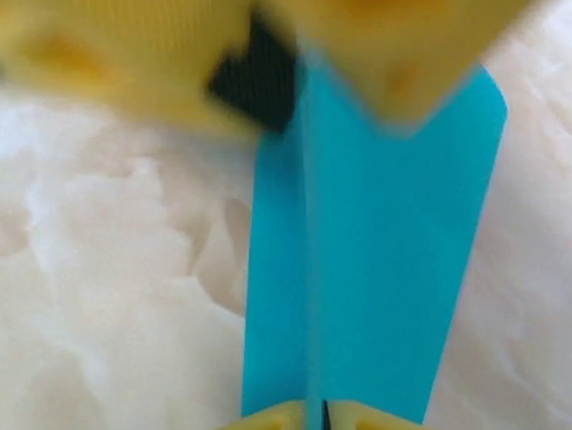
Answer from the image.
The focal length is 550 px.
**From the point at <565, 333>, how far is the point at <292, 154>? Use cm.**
8.3 centimetres

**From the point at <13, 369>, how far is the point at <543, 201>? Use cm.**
13.6 centimetres

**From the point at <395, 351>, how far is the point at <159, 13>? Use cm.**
9.0 centimetres

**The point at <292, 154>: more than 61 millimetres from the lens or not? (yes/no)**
yes

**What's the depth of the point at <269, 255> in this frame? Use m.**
0.125 metres

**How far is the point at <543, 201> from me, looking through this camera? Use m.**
0.149 metres

